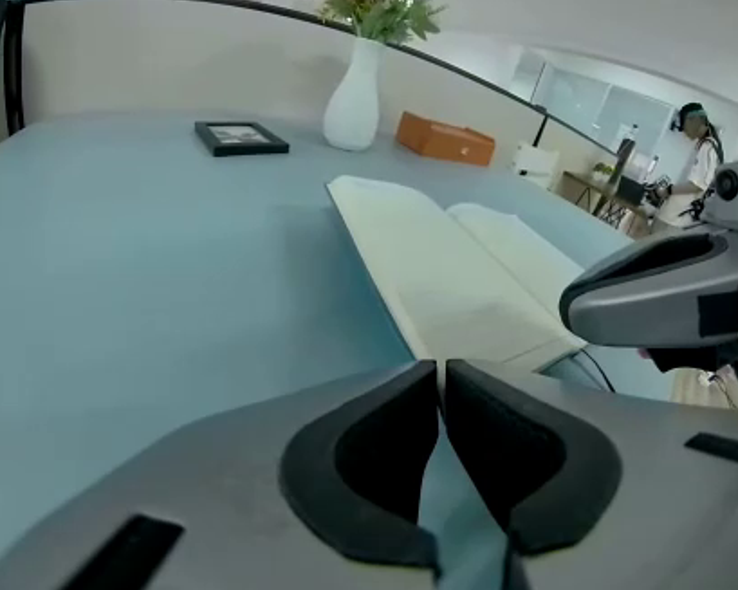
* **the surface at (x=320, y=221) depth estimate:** 0.26 m
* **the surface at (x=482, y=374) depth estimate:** 0.09 m
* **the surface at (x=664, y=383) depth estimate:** 0.16 m
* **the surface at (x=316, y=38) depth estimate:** 0.45 m
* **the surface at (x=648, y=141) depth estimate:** 2.19 m
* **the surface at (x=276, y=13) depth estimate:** 0.39 m
